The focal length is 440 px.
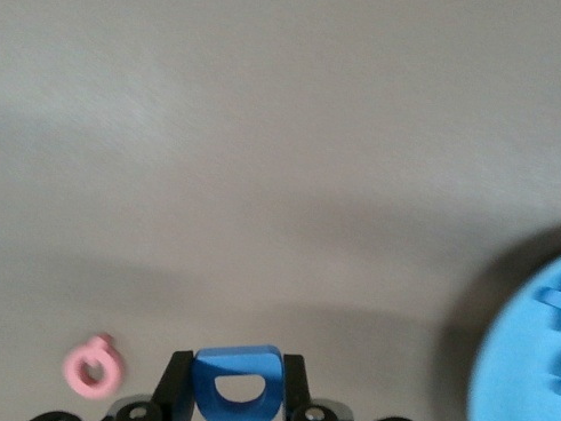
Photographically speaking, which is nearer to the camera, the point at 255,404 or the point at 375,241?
the point at 255,404

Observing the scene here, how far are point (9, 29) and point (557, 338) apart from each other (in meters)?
0.363

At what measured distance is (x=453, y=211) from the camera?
25.9cm

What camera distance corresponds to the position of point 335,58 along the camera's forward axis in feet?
0.820

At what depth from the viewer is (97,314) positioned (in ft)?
0.863

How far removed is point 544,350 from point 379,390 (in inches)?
3.91

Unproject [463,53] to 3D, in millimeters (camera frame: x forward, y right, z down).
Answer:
(250, 101, -87)

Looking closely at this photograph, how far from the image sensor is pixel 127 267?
0.260 meters

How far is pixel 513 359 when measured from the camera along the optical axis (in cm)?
26.1

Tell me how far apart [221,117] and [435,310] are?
0.557 feet

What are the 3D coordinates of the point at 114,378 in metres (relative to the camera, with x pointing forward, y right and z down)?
(0.259, -0.100, 0.101)

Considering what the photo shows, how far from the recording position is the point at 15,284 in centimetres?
26.1

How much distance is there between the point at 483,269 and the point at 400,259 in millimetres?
50

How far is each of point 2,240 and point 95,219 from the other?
0.193 feet

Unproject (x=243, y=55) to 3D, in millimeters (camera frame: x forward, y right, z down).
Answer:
(249, -21, -87)

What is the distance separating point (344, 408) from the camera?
144mm

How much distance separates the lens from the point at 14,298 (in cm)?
26.2

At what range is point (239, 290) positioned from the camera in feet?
0.861

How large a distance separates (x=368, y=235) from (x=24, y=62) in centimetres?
22.1

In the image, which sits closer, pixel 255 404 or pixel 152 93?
pixel 255 404

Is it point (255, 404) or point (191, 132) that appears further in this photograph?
point (191, 132)
